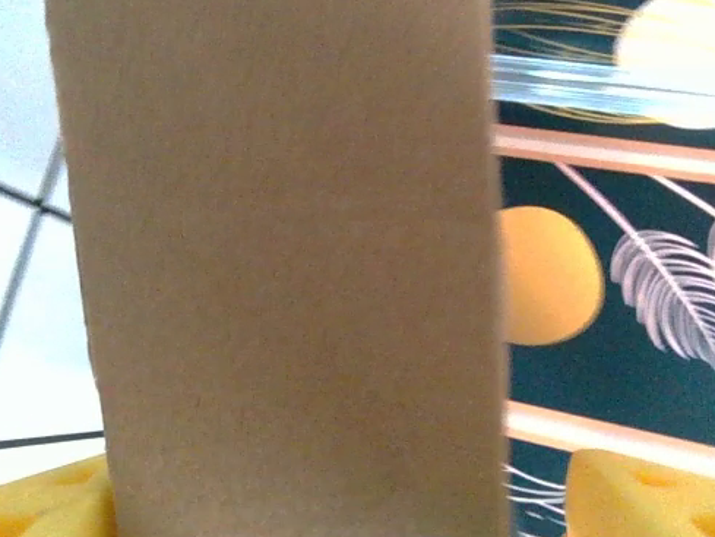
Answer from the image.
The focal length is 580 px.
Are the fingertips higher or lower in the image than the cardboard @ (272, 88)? lower
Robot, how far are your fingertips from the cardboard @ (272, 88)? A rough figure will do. roughly 0.06 m
